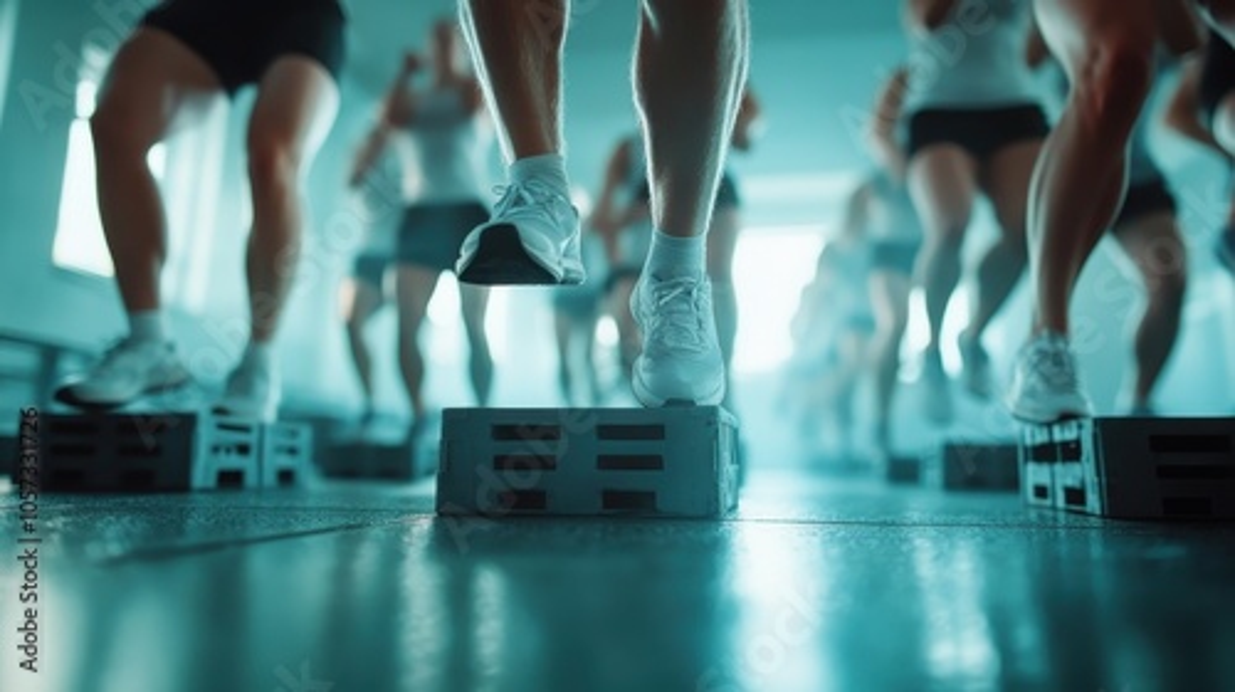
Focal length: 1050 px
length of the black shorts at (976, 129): 0.4 m
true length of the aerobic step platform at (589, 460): 0.4 m
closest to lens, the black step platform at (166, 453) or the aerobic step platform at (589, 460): the aerobic step platform
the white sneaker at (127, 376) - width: 0.1 m
